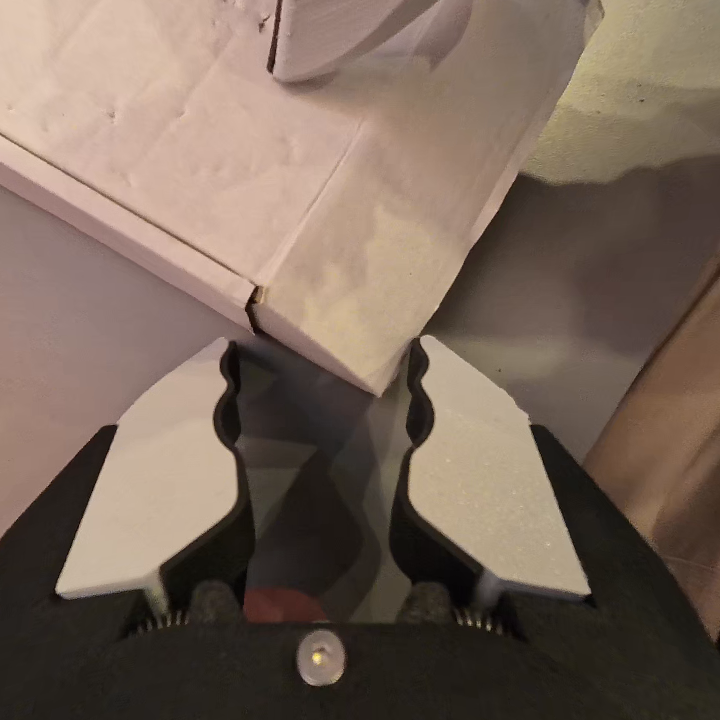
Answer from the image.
Input: What's the z-distance of the white mailer box at column 132, row 86 from the camera (mm)?
Output: Approx. 92 mm.
Input: How much further away from here is point column 288, row 383 than point column 103, row 79 (mm)?
Output: Approx. 55 mm.
Input: Work out how far point column 186, row 714 is from the camera's viewpoint. Use mm.
Output: Approx. 41 mm.
